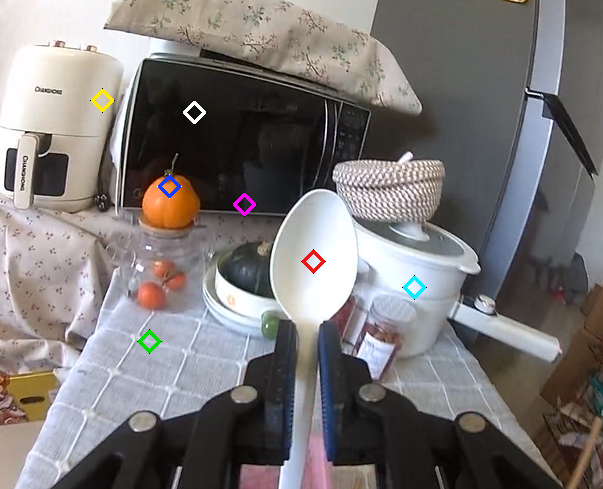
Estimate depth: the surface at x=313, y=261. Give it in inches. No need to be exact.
6 inches.

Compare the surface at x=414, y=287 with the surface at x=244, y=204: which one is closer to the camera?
The surface at x=414, y=287.

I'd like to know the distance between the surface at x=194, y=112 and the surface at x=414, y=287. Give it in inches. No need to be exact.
16 inches.

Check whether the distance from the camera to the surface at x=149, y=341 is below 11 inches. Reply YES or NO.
NO.

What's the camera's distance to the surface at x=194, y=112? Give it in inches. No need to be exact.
18 inches.

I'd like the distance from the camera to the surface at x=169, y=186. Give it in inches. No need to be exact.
16 inches.

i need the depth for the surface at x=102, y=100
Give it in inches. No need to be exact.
18 inches.

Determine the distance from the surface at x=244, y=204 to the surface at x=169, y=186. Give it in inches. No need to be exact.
8 inches.

